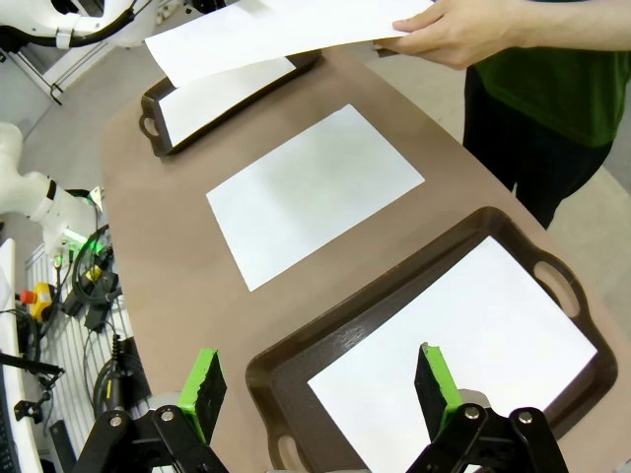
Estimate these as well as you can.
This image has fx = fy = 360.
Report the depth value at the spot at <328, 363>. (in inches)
16.5 inches
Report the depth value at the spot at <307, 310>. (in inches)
18.1 inches
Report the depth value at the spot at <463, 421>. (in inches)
3.6 inches
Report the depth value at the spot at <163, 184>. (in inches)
25.1 inches
